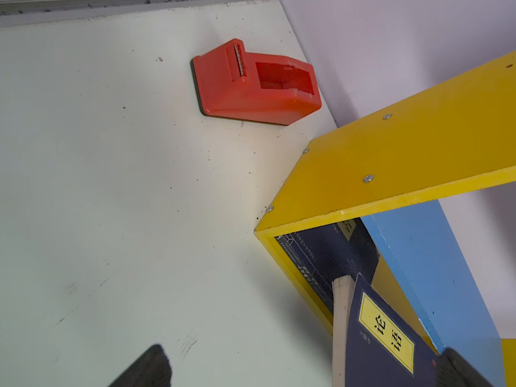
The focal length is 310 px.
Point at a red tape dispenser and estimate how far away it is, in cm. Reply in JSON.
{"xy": [249, 86], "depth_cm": 32.3}
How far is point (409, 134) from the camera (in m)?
0.323
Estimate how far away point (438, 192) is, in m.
0.244
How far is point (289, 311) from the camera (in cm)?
37.9
